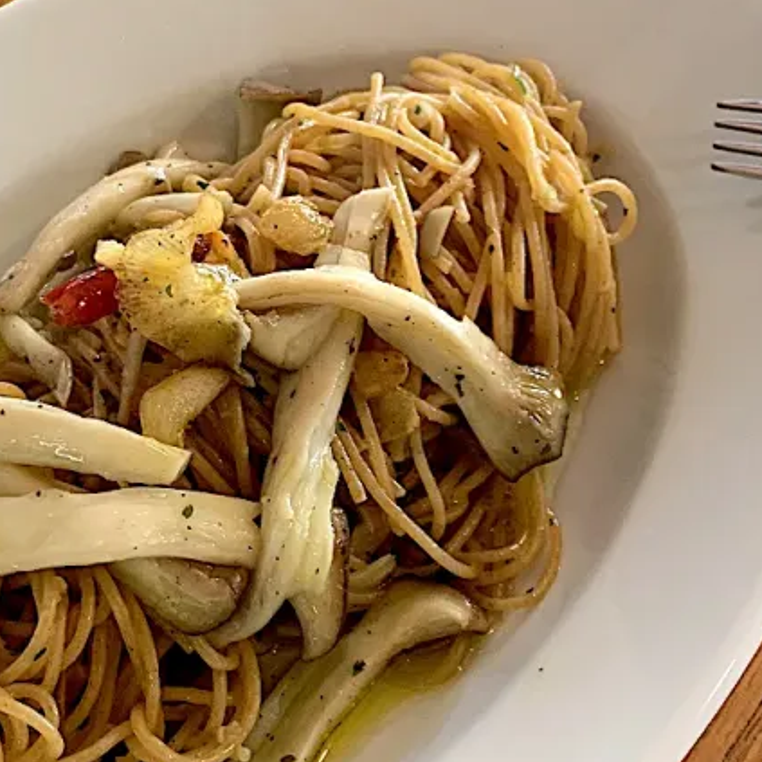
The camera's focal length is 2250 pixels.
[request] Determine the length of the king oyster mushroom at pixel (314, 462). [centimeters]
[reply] Tip to tip, the king oyster mushroom at pixel (314, 462) measures about 7.6 cm.
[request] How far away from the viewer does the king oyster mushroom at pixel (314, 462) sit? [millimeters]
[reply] The king oyster mushroom at pixel (314, 462) has a depth from the camera of 368 mm.
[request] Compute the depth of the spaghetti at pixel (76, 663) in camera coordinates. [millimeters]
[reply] In camera coordinates, the spaghetti at pixel (76, 663) has a depth of 379 mm.
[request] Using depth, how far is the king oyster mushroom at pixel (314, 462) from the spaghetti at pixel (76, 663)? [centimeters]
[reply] The direct distance between the king oyster mushroom at pixel (314, 462) and the spaghetti at pixel (76, 663) works out to 5.4 cm.
